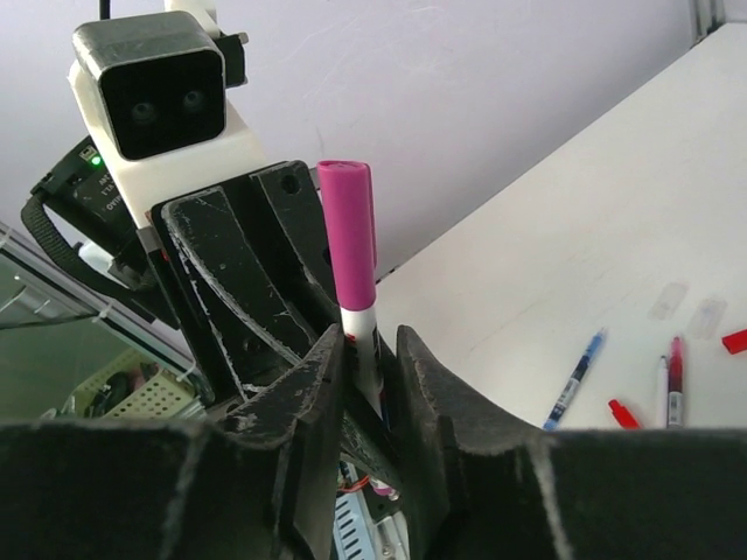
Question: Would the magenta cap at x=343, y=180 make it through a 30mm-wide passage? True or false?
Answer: True.

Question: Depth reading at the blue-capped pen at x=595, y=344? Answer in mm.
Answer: It's about 461mm away.

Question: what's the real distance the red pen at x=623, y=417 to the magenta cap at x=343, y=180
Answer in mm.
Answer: It's about 399mm.

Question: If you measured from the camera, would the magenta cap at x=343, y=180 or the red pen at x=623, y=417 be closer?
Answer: It's the magenta cap.

